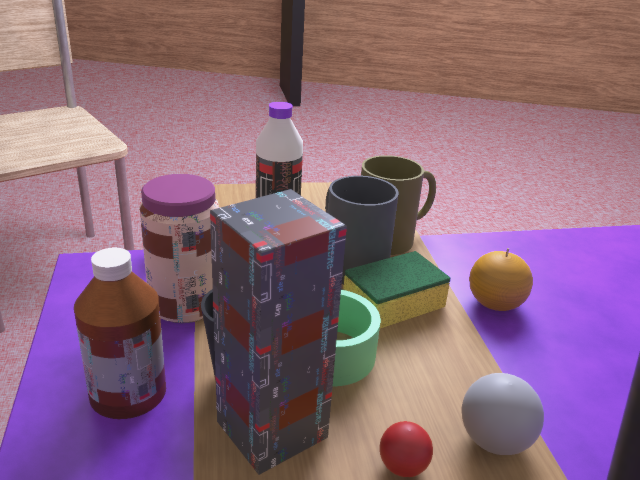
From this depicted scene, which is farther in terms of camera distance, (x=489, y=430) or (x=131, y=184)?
(x=131, y=184)

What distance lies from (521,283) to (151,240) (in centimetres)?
39.2

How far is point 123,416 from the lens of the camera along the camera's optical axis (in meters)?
0.543

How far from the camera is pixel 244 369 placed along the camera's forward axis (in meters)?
0.468

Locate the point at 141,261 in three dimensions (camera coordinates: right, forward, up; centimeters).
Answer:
(-21.7, 76.4, -2.6)

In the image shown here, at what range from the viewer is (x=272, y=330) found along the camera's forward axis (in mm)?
435

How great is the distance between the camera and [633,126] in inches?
140.30

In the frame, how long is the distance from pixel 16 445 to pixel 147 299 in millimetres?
160

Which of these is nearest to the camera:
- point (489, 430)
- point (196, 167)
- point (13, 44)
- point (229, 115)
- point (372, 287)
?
point (489, 430)

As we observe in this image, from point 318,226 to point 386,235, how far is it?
11.84 inches

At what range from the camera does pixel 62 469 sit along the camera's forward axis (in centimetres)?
49.6

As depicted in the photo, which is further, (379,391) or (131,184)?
(131,184)

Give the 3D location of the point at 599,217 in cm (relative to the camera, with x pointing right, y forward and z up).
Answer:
(112.4, 252.4, 9.0)

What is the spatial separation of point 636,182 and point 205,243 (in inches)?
107.73

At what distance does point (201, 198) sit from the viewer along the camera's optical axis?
23.76 inches

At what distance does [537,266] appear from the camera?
0.807 m

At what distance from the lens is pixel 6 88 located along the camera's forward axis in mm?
3517
